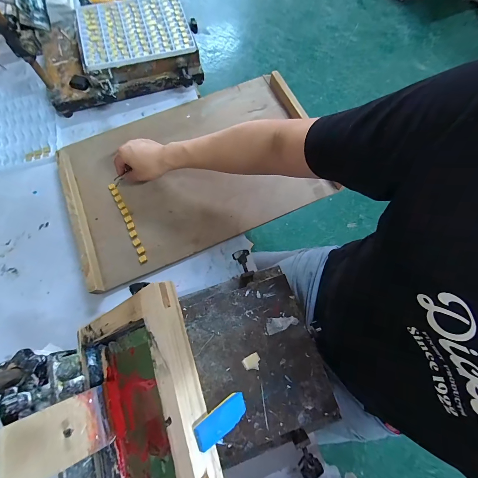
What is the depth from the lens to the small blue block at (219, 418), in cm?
20.9
